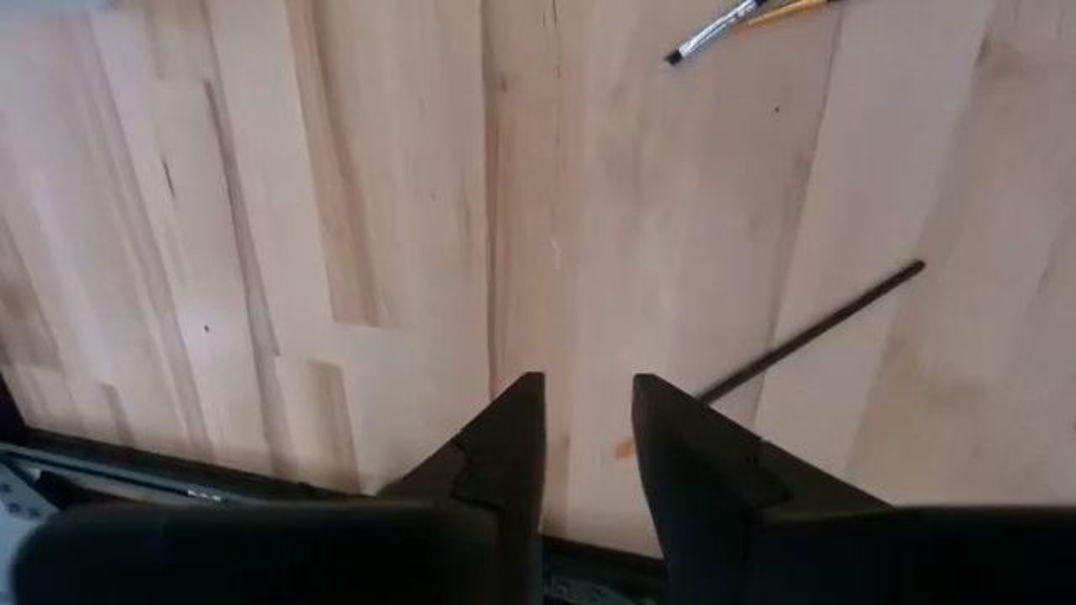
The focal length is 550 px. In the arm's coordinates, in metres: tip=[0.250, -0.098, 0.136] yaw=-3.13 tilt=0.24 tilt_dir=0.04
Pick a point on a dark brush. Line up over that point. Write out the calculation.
Dark brush: pixel (814, 330)
Where the gripper would land: (644, 237)
Gap right in the picture ≈ 0.079 m
Gap up in the picture ≈ -0.040 m
Picture right, in the arm's axes = (cos(yaw), sin(yaw)) = (cos(-3.13), sin(-3.13)) = (-1.000, -0.012)
Picture up, in the arm's axes = (-sin(yaw), cos(yaw)) = (0.012, -1.000)
Move = gap right × picture right + gap up × picture up = 0.079 × (-1.000, -0.012) + (-0.040) × (0.012, -1.000) = (-0.079, 0.039) m
Target = tip + move = (0.250, -0.098) + (-0.079, 0.039) = (0.171, -0.059) m
Distance to move = √((-0.079)² + 0.039²) = 0.088 m
Lined up before the move (within 0.02 m)? 0.088 ≥ 0.02, so no
